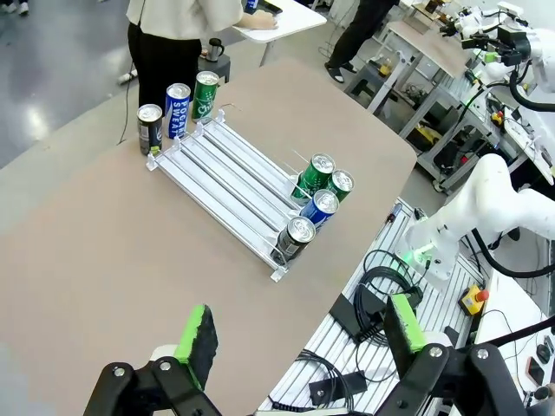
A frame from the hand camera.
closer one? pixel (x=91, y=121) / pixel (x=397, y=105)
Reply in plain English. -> That's pixel (x=91, y=121).
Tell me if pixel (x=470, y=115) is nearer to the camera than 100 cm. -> nope
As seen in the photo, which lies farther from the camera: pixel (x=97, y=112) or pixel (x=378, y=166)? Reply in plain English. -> Pixel (x=97, y=112) sits farther back.
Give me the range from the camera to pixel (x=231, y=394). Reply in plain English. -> It's 48 cm away.
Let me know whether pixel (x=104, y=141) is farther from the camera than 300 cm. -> nope
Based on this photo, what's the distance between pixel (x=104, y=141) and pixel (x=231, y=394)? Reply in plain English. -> It's about 171 cm.
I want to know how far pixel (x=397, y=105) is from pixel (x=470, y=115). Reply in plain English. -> ~121 cm
